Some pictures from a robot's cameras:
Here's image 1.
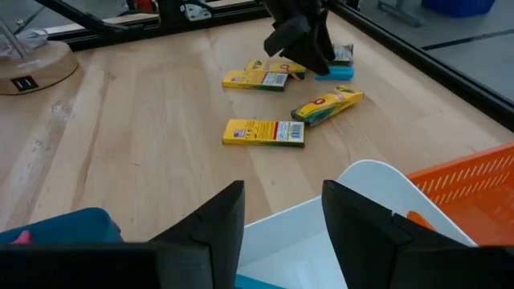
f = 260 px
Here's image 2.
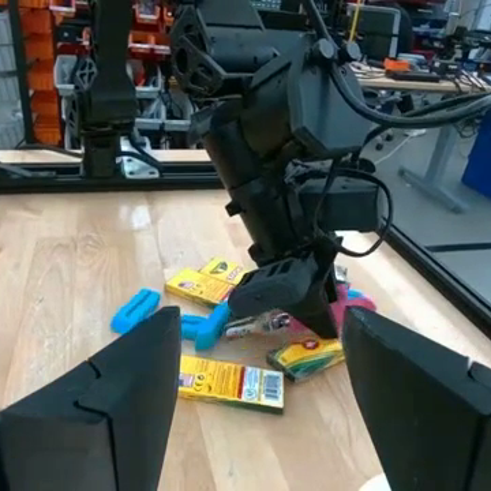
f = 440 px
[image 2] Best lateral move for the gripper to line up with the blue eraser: left.
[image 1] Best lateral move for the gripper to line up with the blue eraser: right.
